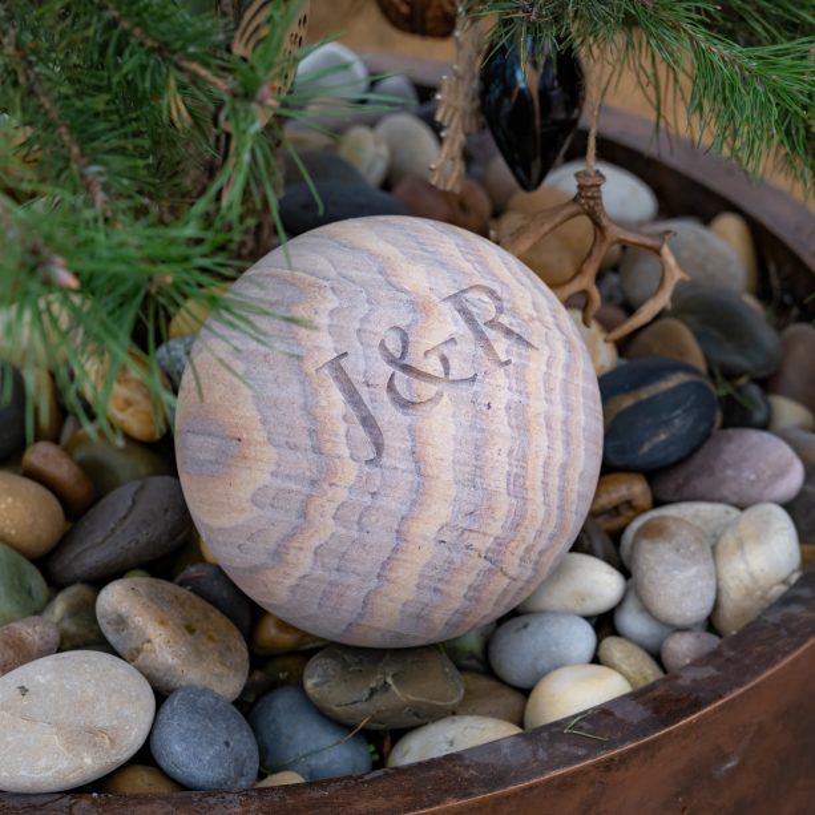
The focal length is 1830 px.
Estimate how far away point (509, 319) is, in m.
0.708
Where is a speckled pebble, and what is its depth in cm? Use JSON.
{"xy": [173, 636], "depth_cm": 74.5}
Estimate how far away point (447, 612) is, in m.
0.717
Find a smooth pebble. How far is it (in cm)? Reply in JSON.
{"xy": [448, 738], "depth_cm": 74.9}
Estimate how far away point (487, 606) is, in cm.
72.6
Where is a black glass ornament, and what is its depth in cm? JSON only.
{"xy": [531, 104], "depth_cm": 86.3}
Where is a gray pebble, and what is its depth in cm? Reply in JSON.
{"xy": [305, 738], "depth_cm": 75.8}
